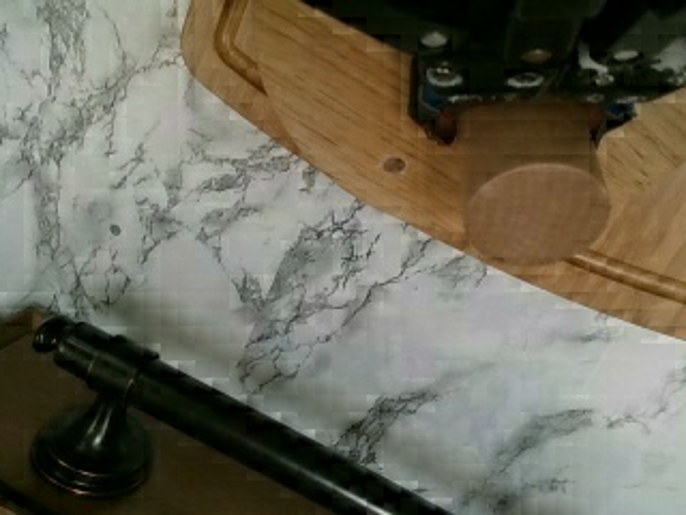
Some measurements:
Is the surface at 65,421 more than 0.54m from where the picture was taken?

no

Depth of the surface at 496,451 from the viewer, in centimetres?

around 34.4cm

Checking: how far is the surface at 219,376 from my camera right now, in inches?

around 14.6in

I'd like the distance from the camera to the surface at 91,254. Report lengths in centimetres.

around 37.3cm

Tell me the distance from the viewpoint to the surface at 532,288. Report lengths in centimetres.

around 31.6cm

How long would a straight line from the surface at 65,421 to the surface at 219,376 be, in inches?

around 3.6in

